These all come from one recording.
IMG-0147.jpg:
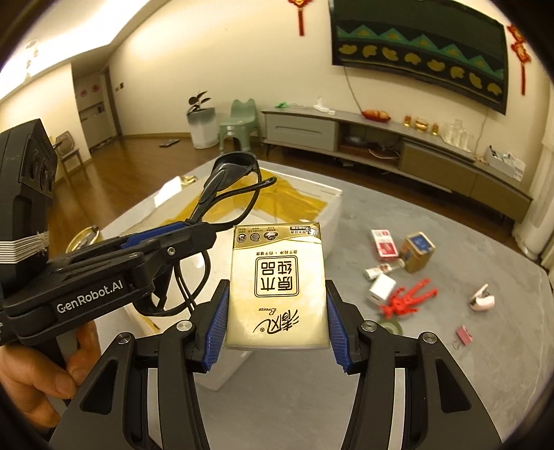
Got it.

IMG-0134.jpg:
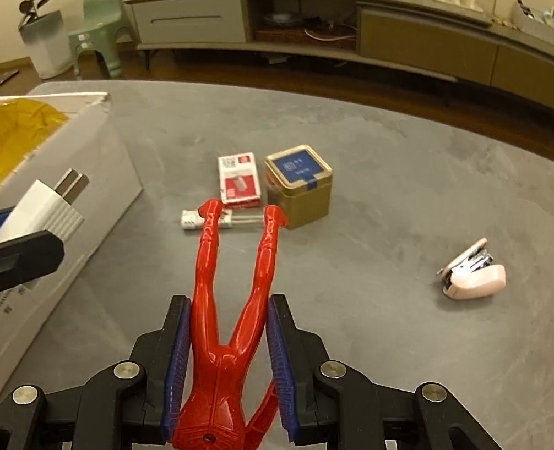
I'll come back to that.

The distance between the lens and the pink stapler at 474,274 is 23.9 cm.
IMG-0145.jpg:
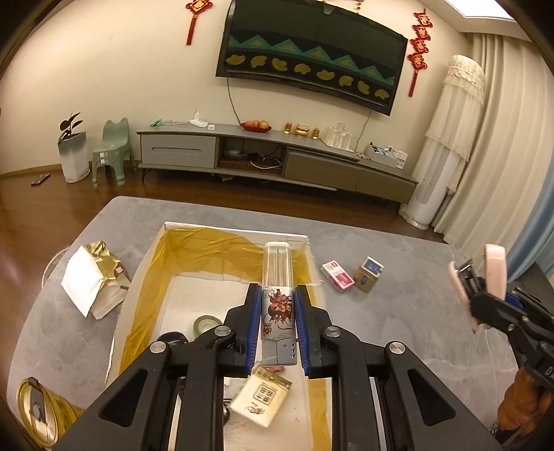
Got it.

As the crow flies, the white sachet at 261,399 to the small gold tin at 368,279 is 29.9 cm.
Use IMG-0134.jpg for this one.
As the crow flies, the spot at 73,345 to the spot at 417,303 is 28.0 cm.
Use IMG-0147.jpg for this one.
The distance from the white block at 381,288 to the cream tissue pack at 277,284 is 24.4 cm.
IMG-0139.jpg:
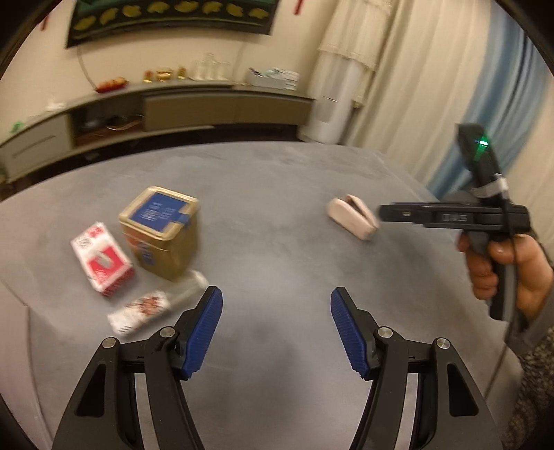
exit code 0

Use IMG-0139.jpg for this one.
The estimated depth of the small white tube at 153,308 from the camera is 12.8 cm.
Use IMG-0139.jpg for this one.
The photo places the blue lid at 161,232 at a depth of 12.5 cm.
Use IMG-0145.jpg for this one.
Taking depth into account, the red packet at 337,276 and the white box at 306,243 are 14.8 cm apart.
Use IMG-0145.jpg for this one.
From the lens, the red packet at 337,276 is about 41.1 cm away.
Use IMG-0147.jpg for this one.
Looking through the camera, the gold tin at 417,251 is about 28.8 cm away.
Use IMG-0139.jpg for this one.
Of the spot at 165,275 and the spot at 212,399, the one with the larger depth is the spot at 165,275.
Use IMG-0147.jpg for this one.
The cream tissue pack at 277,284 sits 10.3 cm from the camera.
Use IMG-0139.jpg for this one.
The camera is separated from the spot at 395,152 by 139.9 cm.
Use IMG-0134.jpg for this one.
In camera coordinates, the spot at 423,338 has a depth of 23.3 cm.
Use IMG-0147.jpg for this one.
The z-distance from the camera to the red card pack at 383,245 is 35.2 cm.
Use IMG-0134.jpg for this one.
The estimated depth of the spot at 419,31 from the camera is 105.3 cm.
